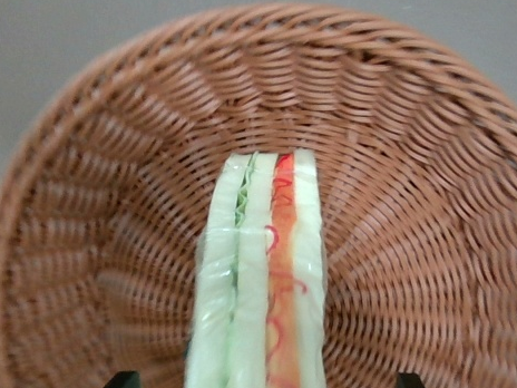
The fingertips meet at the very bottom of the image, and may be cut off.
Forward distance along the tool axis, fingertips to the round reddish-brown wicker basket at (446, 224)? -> 0.087 metres
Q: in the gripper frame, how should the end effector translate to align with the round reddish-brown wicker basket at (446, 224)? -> right: 0.093 metres and up: 0.048 metres
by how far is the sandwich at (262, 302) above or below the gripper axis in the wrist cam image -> up: 0.030 metres
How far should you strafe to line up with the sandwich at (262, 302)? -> left: 0.003 metres
